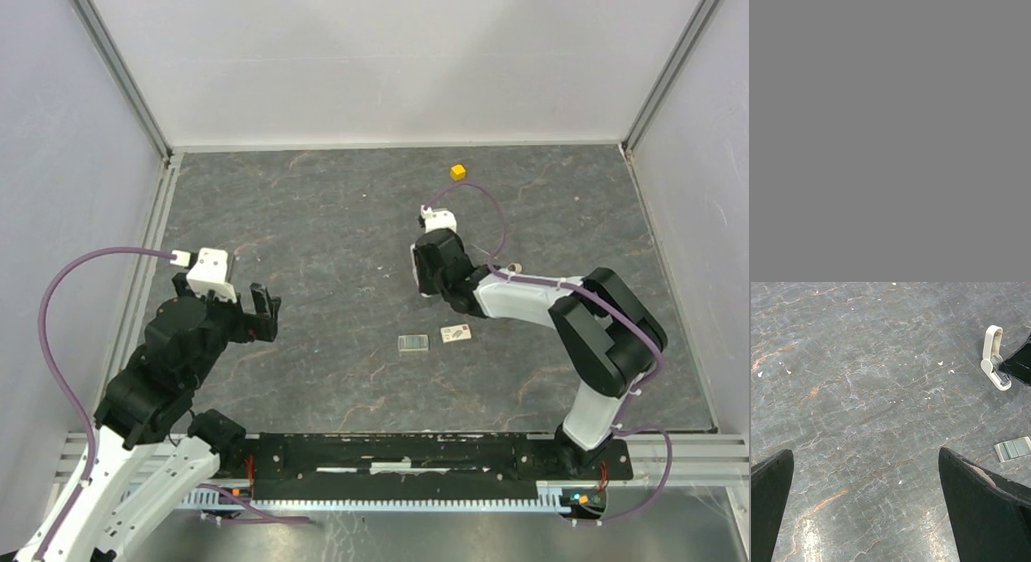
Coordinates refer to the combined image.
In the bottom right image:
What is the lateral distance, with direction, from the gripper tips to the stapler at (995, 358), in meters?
0.228 meters to the right
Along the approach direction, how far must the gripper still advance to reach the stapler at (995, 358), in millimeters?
285 millimeters
